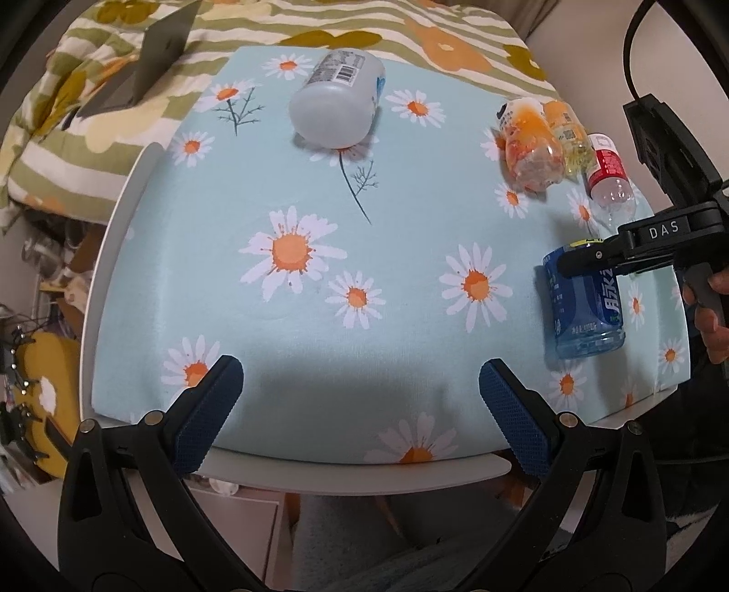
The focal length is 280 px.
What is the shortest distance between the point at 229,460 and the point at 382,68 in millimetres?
296

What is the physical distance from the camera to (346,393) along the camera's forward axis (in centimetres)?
15.9

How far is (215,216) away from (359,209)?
10.3cm

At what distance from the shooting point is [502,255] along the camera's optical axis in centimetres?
20.8

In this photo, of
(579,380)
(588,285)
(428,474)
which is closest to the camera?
(428,474)

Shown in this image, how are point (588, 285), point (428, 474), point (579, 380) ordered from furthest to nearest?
point (579, 380) > point (588, 285) > point (428, 474)

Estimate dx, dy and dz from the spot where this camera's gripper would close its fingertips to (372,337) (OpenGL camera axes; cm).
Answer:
(0.6, -0.2, -4.1)

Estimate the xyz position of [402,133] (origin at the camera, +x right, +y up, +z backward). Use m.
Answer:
(0.036, 0.129, -0.225)

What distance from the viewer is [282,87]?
218 millimetres

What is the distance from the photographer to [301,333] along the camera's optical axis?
0.165 meters

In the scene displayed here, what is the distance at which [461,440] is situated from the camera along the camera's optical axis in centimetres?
16.1

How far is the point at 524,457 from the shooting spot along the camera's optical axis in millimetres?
66

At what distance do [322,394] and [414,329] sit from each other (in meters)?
0.071

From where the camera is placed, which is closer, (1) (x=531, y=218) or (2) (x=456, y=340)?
(2) (x=456, y=340)

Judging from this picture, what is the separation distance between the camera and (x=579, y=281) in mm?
169

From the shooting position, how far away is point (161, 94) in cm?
41.2

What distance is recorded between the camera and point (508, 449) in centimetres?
16.5

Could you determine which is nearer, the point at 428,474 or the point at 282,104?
the point at 428,474

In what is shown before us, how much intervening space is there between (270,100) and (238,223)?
13.1 cm

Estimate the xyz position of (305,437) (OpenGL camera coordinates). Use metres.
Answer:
(-0.034, -0.095, -0.146)

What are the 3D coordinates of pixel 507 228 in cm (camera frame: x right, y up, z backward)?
(12.5, 4.4, -21.7)

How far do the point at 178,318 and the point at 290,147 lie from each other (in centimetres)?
15.1

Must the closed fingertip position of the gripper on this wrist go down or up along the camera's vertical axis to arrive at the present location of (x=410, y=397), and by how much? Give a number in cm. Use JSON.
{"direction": "down", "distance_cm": 4.0}

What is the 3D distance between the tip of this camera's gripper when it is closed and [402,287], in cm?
6.8

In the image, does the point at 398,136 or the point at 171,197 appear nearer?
the point at 171,197

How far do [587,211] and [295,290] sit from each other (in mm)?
343

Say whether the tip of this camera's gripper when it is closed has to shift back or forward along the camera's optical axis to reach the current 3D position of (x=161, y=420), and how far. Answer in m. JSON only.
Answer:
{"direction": "back", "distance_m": 0.070}
